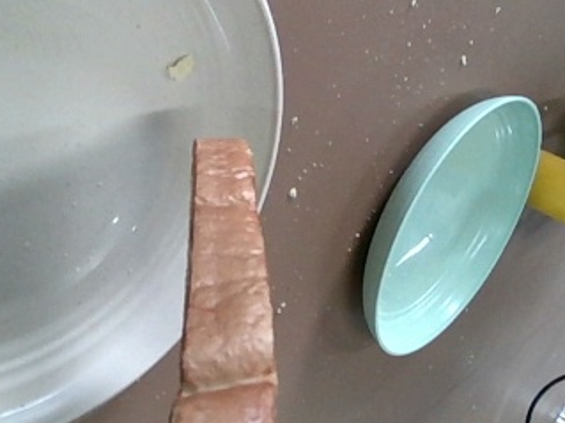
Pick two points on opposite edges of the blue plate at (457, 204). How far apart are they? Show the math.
Real span: about 19.3 cm
Edges: (385, 347), (510, 97)
Span in pixels = sqrt((510 - 385)^2 + (347 - 97)^2) = 280 px
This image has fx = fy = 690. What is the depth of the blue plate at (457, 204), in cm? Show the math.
Depth = focal length * real span / span in pixels = 690 * 19.3 / 280 = 47.6 cm
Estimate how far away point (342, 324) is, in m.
0.478
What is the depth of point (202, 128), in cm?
27.6
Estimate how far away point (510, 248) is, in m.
0.691
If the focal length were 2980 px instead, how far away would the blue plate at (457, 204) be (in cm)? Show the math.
Depth = focal length * real span / span in pixels = 2980 * 19.3 / 280 = 205.4 cm
